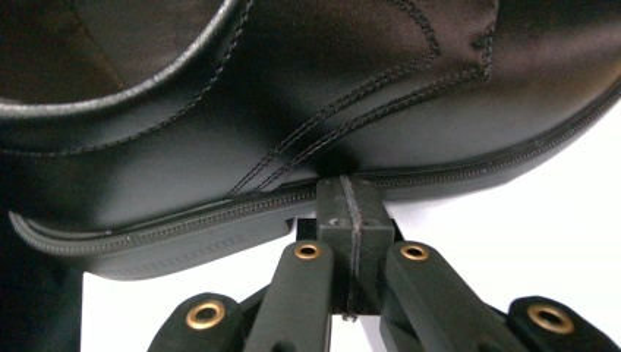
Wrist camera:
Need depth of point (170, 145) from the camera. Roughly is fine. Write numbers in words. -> eighty-seven millimetres
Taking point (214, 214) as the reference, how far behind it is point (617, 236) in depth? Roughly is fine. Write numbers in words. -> twenty-two millimetres
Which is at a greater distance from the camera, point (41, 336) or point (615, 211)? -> point (41, 336)
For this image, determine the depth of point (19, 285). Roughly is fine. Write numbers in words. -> two hundred five millimetres
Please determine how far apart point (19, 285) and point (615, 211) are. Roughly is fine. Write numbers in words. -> three hundred twenty-seven millimetres
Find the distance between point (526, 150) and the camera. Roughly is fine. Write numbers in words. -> one hundred twelve millimetres
